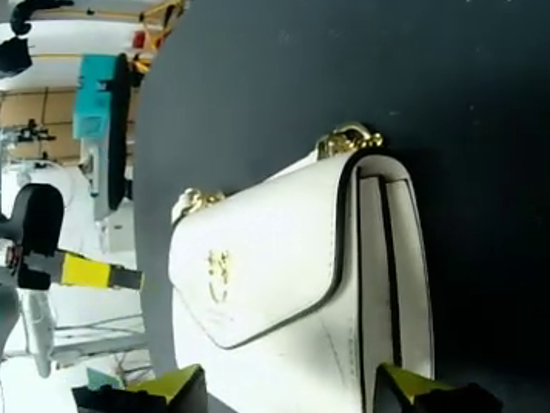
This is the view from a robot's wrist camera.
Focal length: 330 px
The camera is separated from the bag @ (288,302) by 13.0 cm.
The segment joining the spot at pixel (410,124) and the spot at pixel (327,395) has a length of 12.7 cm.
Between the spot at pixel (127,17) and the spot at pixel (382,179), the nearer to the camera turns out to be the spot at pixel (382,179).
For the spot at pixel (524,124) versus the spot at pixel (410,124), closer to the camera is the spot at pixel (524,124).
The spot at pixel (327,395) sits 11.4 cm from the camera.
Between the spot at pixel (239,259) and the spot at pixel (122,329), the one that comes first in depth is the spot at pixel (239,259).
A string stretched from the spot at pixel (239,259) to the bag @ (288,302) would measure 4.5 cm.
Between the spot at pixel (122,329) and the spot at pixel (524,124), the distance is 209.5 cm.
